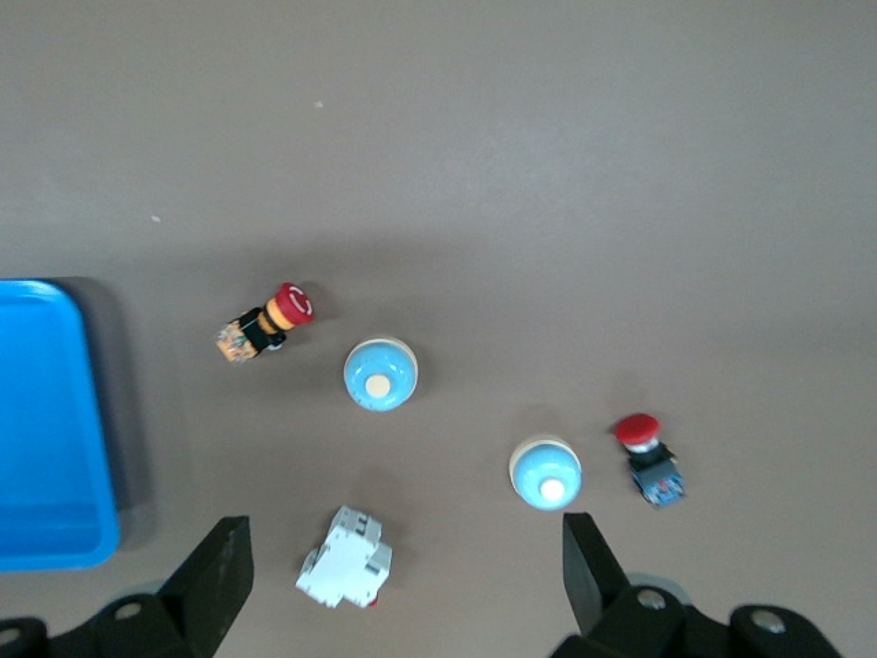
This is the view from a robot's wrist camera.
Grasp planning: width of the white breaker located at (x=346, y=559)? 2.7in
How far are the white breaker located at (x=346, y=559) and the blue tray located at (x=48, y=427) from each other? 11.7in
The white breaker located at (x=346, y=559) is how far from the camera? 18.7in
